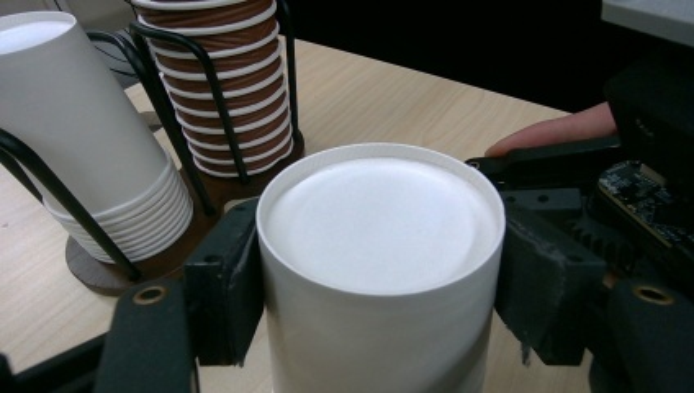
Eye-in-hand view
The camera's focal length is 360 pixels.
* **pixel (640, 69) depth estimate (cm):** 9.8
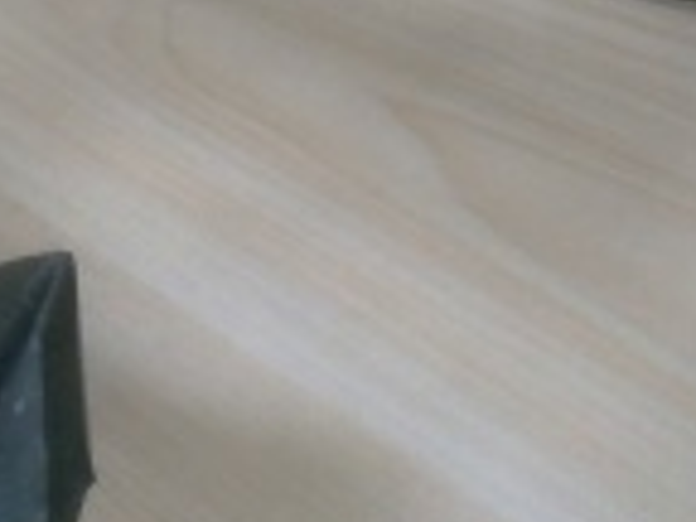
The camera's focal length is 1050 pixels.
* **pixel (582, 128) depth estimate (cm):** 22.4
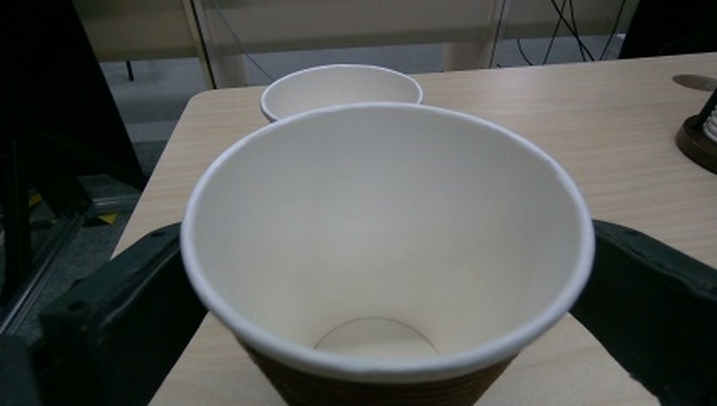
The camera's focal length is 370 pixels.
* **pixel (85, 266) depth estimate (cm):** 104.4
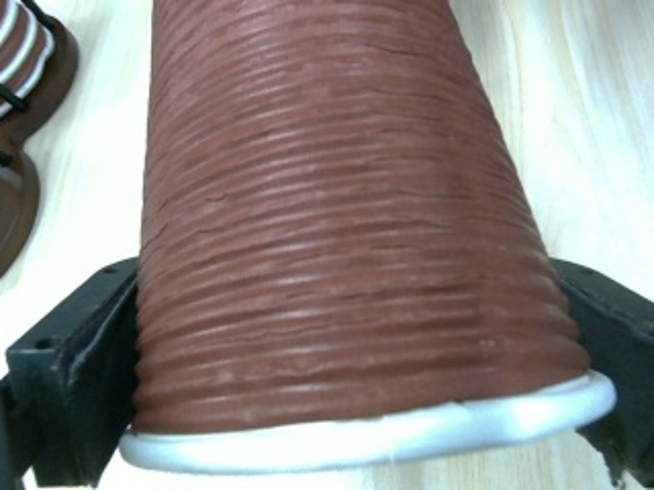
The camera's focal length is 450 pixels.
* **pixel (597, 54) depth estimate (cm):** 19.2
